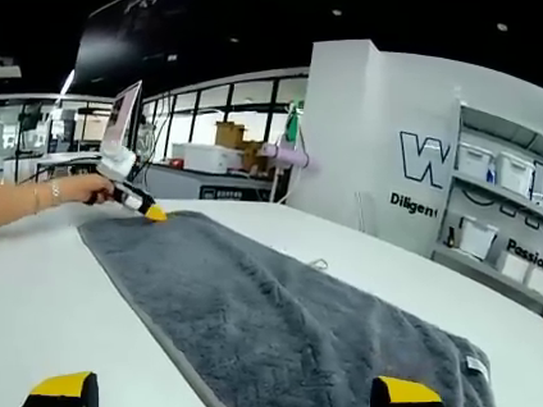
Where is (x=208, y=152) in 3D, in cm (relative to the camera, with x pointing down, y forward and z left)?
(-47.6, 240.8, 56.8)

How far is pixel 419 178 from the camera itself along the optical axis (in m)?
2.60

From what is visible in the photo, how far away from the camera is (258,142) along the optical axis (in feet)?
10.10

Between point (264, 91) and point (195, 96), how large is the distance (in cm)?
174.7

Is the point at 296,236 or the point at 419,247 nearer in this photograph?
the point at 296,236

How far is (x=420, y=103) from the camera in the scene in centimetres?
256.2

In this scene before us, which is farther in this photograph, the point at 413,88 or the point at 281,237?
the point at 413,88

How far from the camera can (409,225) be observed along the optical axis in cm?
263.5

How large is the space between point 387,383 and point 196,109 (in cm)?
584.1

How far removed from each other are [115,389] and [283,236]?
1.945 ft

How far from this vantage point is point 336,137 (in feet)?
9.78

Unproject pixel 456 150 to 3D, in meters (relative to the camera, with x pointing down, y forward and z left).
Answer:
(-0.511, 1.843, -1.547)

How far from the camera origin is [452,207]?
2.30 metres

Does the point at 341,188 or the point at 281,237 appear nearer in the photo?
the point at 281,237

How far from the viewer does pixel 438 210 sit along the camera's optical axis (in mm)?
2448

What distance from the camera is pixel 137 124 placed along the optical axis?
2.763 ft

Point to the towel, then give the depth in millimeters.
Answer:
[260,318], 278 millimeters

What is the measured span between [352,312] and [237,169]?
9.062 ft

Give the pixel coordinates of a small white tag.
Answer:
(475, 365)
